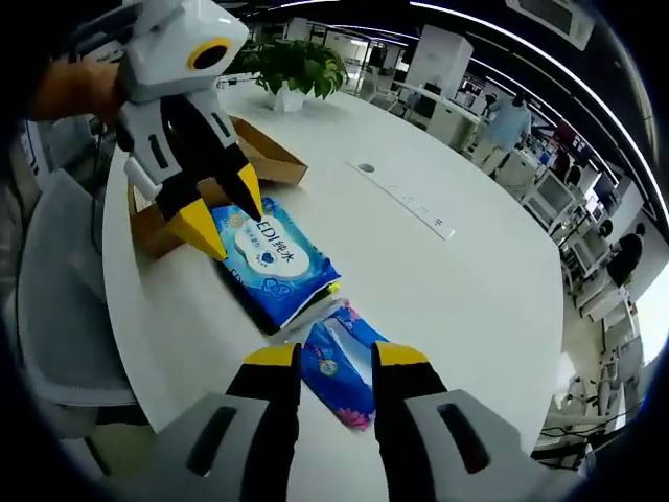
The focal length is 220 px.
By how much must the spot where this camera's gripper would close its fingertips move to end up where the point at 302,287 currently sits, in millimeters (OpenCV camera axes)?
(-48, -11, 113)

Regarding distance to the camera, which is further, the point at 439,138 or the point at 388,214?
the point at 439,138

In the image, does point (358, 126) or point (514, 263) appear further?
point (358, 126)

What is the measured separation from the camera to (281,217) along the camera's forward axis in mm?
303

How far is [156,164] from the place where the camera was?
0.093 meters

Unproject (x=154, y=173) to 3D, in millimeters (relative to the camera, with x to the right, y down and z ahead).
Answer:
(-109, -44, 93)

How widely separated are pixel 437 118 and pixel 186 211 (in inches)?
127.66

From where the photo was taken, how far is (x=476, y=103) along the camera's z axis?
133.99 inches

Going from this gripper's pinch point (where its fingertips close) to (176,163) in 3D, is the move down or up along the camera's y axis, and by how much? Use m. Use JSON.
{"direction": "up", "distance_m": 0.109}

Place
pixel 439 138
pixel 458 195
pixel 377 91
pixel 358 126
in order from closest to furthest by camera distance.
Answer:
pixel 458 195, pixel 358 126, pixel 377 91, pixel 439 138

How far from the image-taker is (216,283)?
26.0 cm

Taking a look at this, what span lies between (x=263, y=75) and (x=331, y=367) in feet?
2.641

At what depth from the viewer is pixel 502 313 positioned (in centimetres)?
31.9

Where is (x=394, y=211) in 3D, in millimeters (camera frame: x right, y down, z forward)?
(116, -70, 421)

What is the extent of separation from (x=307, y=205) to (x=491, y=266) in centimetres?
40.4

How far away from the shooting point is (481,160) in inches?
81.25

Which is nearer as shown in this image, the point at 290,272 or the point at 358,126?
the point at 290,272

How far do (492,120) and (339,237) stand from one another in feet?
8.630

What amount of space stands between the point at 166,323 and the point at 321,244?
0.836 ft

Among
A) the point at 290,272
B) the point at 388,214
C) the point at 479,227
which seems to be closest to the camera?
the point at 290,272

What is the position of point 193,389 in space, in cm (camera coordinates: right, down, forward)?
(-16.1, 16.2, 17.2)

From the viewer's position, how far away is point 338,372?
0.582ft

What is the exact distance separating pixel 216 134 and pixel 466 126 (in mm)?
3336

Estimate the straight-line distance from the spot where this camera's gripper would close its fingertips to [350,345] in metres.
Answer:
0.076

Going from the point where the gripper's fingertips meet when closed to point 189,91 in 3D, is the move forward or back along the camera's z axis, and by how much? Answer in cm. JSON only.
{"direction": "back", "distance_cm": 2.3}

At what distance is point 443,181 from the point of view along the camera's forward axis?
0.566 metres

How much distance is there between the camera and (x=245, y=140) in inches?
18.28
